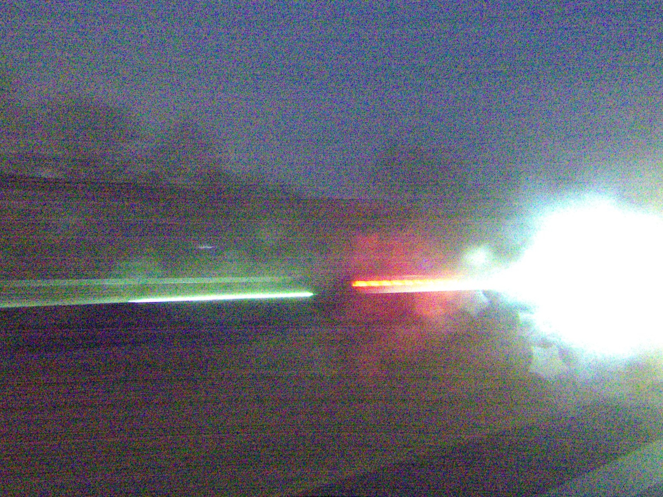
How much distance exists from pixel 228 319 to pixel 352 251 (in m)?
32.3

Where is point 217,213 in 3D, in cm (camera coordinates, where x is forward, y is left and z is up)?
(3474, 969, 285)

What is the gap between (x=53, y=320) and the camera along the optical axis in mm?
3741

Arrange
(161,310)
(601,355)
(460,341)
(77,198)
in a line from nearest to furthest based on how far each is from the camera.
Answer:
1. (460,341)
2. (161,310)
3. (601,355)
4. (77,198)

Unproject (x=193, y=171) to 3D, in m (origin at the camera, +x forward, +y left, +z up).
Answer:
(31.59, 10.62, 5.71)

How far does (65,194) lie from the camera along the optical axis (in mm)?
29474

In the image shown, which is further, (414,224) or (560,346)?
(414,224)

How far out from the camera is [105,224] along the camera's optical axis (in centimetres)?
2980

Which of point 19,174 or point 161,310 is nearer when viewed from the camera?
point 161,310

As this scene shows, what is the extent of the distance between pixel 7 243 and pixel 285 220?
2022 cm

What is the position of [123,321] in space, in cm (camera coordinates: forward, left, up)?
(401, 204, -68)

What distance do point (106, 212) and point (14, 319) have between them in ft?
101

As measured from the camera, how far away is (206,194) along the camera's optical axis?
3431cm

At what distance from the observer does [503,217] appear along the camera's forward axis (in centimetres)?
5416

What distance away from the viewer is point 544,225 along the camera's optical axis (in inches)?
2340

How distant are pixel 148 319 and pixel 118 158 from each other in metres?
35.5

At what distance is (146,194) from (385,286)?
30812mm

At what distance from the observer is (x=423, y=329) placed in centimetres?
339

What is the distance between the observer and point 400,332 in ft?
10.9

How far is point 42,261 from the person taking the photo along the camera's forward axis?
79.2 feet

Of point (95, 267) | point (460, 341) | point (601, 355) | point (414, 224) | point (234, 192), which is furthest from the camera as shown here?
point (414, 224)

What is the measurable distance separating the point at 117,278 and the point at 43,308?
67.7 feet

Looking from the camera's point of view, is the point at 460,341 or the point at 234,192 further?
the point at 234,192
